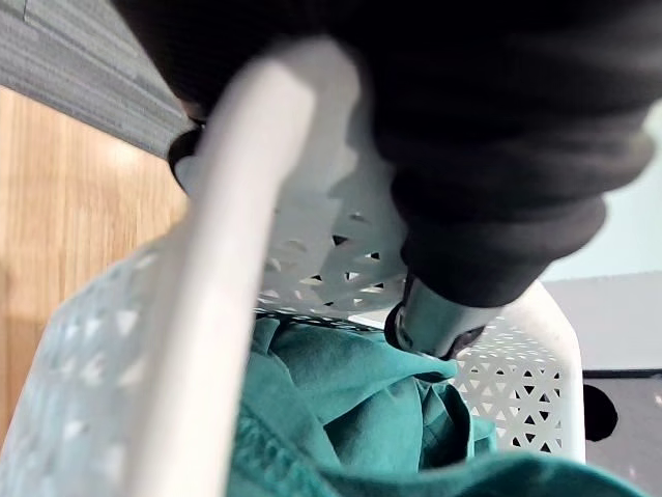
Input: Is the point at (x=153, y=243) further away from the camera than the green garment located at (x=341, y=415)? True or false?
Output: False.
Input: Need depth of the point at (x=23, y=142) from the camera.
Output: About 20.0cm.
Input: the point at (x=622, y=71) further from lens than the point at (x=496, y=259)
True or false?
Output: False.
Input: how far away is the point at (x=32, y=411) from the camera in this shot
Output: About 7.6cm.
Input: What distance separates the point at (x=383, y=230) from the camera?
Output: About 7.4cm.
